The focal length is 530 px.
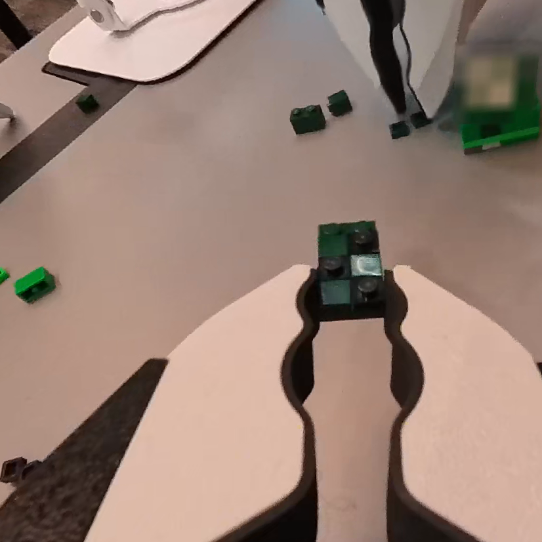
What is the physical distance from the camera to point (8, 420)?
0.238 metres

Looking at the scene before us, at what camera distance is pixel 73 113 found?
400 mm

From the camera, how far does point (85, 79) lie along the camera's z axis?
428 mm

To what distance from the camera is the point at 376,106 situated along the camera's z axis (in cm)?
27.6

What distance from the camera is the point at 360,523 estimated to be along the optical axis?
15.3 centimetres

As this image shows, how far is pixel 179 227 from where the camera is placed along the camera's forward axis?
10.86 inches

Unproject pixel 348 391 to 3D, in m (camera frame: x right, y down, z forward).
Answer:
(0.029, 0.043, 0.181)

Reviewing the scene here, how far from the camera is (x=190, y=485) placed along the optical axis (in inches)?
2.85

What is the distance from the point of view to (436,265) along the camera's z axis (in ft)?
0.654

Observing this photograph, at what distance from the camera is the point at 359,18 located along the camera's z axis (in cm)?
23.1
